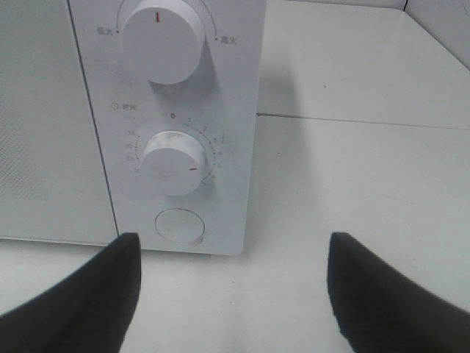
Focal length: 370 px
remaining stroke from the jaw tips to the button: 0.126 m
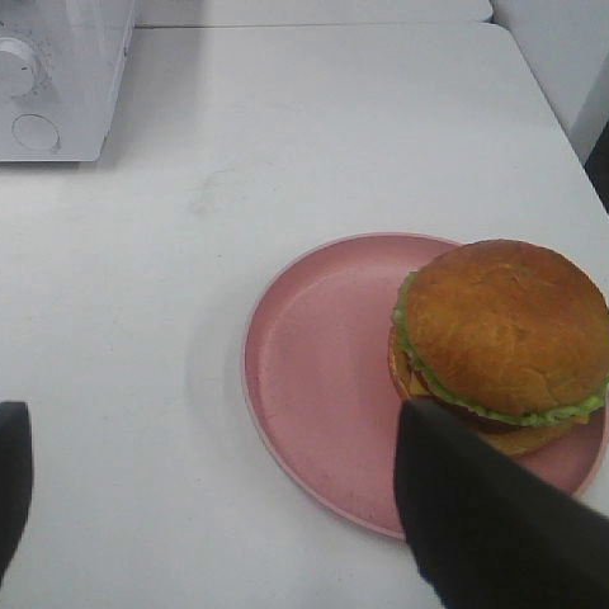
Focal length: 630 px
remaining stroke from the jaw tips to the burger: 0.166 m
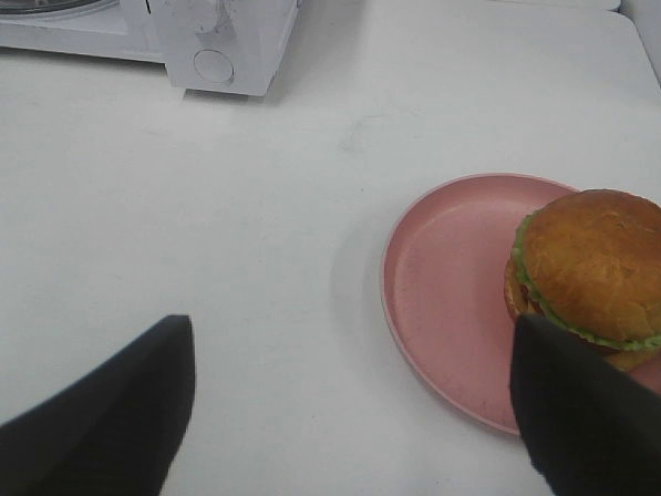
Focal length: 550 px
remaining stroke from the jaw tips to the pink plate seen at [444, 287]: 0.250 m
